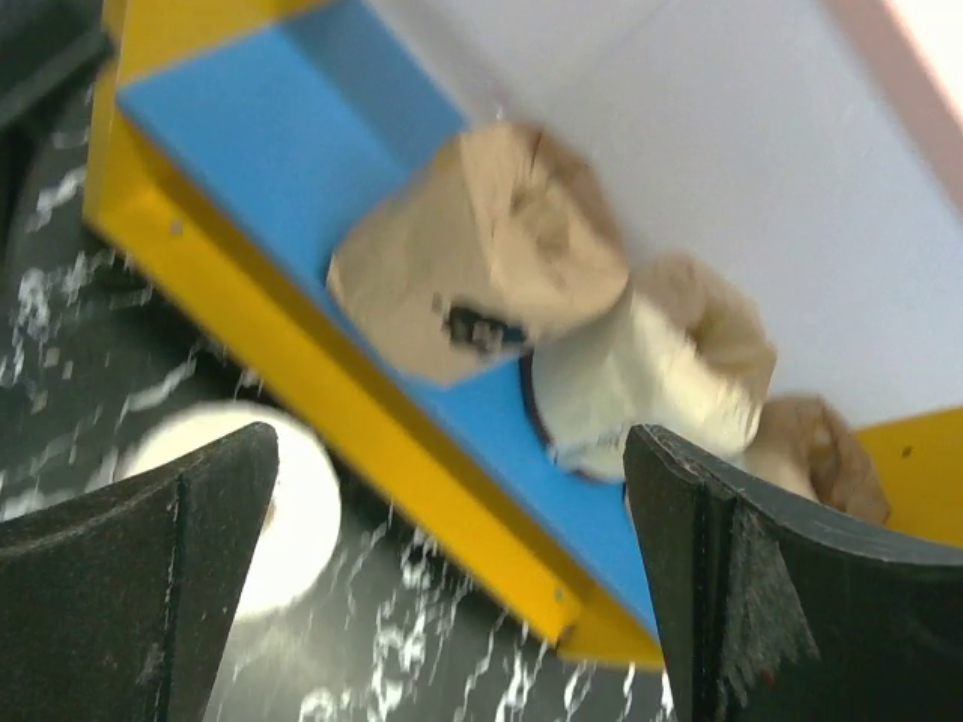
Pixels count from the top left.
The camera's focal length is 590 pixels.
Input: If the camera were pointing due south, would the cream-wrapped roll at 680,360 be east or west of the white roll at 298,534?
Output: west
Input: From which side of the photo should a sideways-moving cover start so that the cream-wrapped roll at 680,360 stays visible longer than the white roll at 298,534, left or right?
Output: left
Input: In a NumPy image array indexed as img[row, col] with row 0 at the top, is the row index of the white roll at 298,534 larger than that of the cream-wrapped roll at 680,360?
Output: yes
